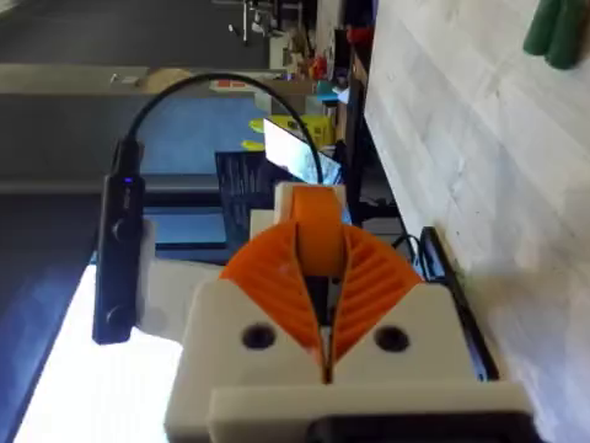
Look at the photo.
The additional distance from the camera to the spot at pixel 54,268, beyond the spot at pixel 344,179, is 1.49 m.
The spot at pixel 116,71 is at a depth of 2.65 m.
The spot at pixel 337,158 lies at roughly 0.98 m from the camera.
